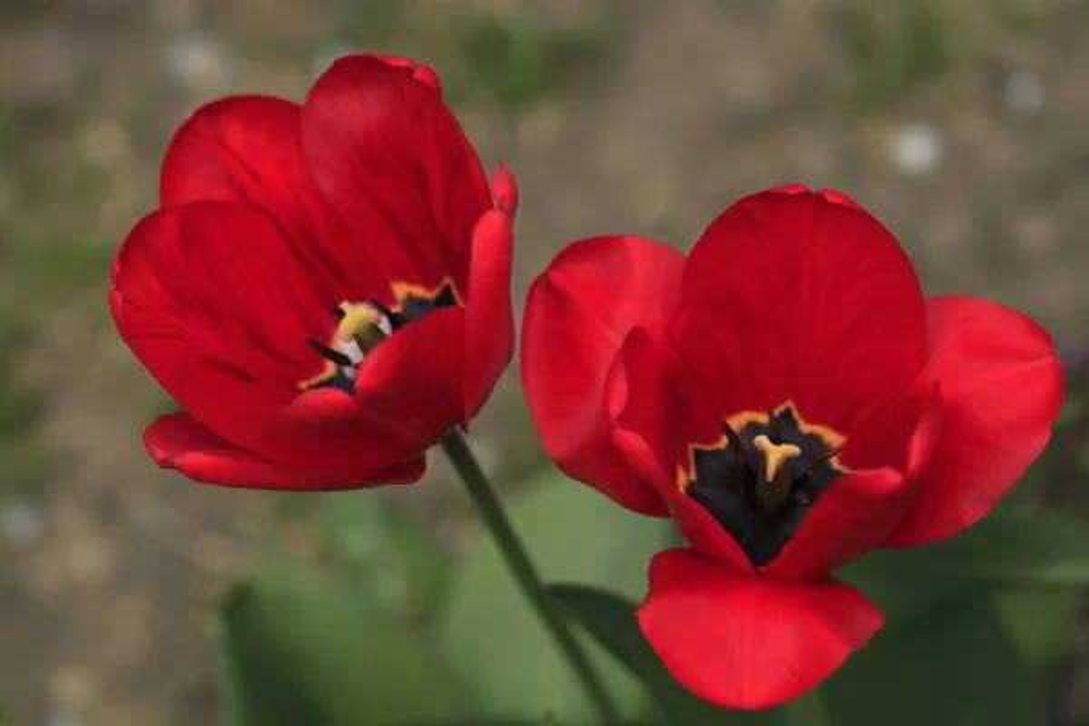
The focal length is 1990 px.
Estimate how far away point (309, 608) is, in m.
0.464
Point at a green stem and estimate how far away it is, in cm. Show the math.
Position in the image: (527, 572)
Opposite edges: (447, 434), (614, 721)
Size in the image = √((614 - 447)² + (721 - 434)²) = 332 px
Real size ≈ 6.3 cm
Depth = focal length · real size / size in the image = 1990 · 6.3 / 332 = 37.8 cm
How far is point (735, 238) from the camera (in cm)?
32.9
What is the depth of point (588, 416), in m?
0.326
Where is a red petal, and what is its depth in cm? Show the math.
Position in the image: (590, 349)
Opposite edges: (579, 480), (608, 236)
Size in the image = √((608 - 579)² + (480 - 236)²) = 246 px
Real size ≈ 4.0 cm
Depth = focal length · real size / size in the image = 1990 · 4.0 / 246 = 32.4 cm
